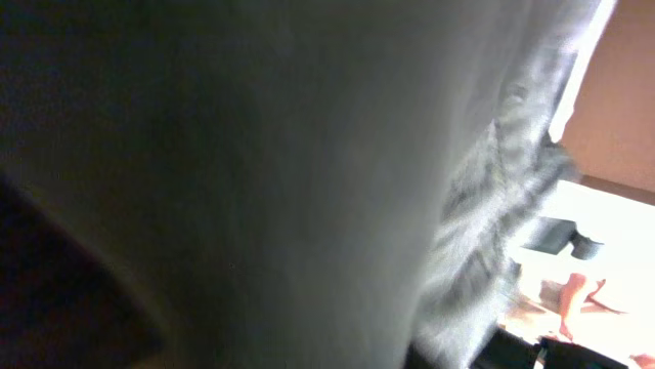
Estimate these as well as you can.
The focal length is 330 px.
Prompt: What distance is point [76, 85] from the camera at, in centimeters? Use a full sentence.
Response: From the lens, point [76, 85] is about 5.0 centimeters away.

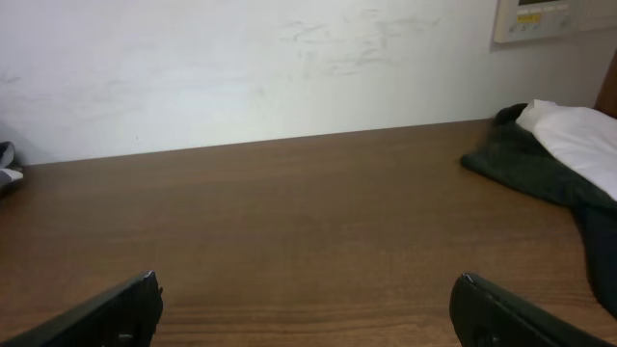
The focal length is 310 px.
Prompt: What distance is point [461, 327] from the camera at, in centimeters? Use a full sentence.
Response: From the lens, point [461, 327] is about 8.9 centimeters away.

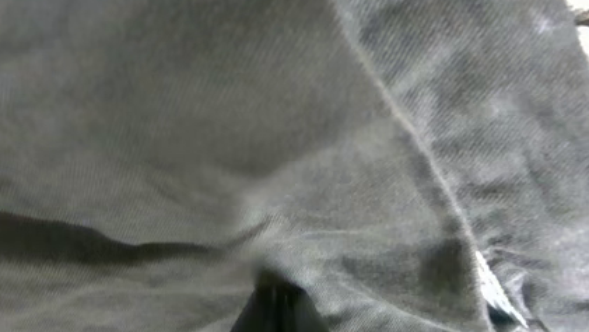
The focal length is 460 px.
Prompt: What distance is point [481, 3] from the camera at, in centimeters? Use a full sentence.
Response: From the lens, point [481, 3] is about 6.6 centimeters away.

